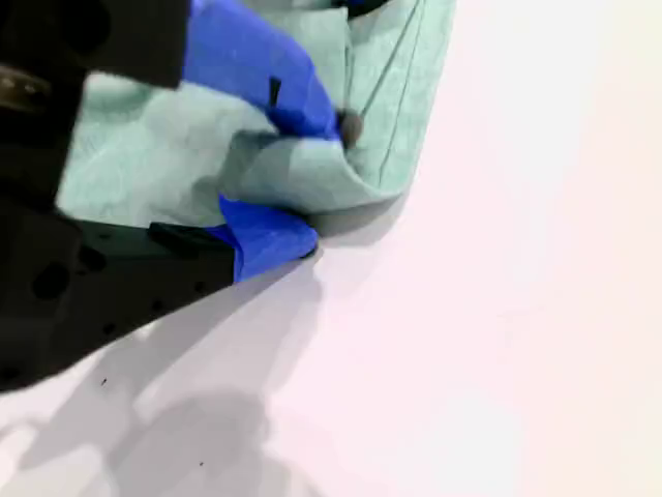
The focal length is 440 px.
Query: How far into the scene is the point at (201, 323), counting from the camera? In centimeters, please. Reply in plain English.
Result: The camera is 15.5 cm from the point at (201, 323).
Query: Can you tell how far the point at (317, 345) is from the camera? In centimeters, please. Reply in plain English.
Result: Maybe 13.9 cm.
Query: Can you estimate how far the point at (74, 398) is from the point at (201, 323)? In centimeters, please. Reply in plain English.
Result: Around 5.1 cm, point to point.
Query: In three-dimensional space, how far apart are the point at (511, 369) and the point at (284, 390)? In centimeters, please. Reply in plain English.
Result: Around 6.6 cm, point to point.
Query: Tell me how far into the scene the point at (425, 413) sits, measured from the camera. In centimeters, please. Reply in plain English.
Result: Looks like 12.0 cm.
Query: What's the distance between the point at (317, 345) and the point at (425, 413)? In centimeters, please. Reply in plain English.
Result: approx 3.9 cm
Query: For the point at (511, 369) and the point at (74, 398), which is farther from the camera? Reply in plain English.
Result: The more distant is the point at (74, 398).
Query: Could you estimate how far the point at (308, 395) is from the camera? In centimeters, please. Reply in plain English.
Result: Roughly 13.3 cm.
